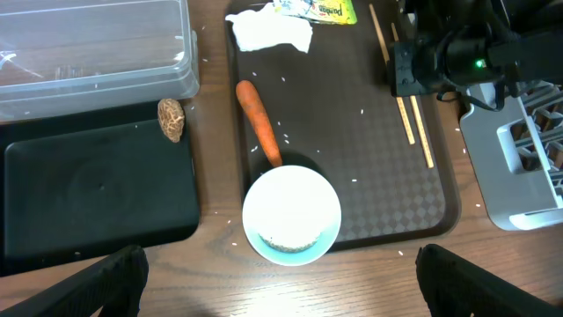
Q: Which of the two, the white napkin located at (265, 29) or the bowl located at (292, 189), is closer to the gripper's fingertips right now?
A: bowl
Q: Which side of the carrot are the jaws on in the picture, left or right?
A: right
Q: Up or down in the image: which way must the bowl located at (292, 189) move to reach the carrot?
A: up
